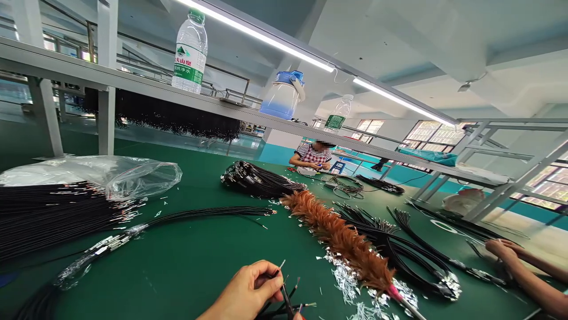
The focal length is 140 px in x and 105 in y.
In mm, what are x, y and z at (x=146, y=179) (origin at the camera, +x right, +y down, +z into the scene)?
(-526, 104, 547)

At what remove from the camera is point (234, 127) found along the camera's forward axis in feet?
6.19

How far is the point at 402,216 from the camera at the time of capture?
887 mm

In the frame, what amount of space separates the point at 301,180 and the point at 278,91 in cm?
80.2

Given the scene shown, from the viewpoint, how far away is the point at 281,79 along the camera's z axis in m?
0.42

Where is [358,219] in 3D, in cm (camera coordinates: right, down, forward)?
(38.8, 39.2, 68.9)

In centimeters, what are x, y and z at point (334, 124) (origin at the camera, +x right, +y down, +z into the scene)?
(19.1, -16.6, 48.9)

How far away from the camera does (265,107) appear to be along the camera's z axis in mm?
452

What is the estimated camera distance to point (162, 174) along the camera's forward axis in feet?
2.02

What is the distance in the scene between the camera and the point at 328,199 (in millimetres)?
844

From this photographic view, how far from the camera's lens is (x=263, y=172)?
0.81 metres

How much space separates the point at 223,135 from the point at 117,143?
1170 millimetres

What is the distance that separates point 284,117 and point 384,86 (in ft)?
3.29

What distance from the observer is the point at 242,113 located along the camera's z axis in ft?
1.24

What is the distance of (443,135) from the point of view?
7132 mm

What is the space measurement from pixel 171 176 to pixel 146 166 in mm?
153

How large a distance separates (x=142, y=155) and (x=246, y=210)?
0.95 metres
